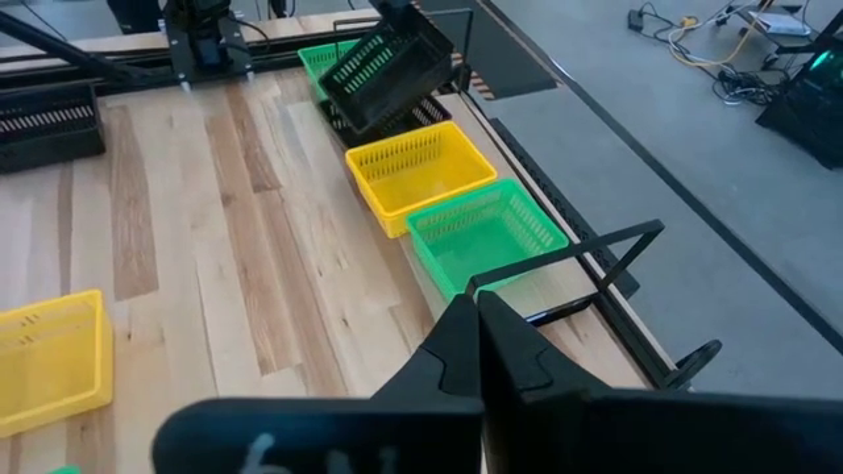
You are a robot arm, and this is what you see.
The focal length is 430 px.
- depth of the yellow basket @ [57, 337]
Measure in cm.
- 45.0 centimetres
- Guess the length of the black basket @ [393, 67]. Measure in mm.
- 177 millimetres
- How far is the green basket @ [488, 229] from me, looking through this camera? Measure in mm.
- 552 millimetres
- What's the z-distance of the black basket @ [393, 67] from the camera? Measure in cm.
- 59.5 centimetres
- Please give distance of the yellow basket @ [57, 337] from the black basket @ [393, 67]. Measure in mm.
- 509 millimetres
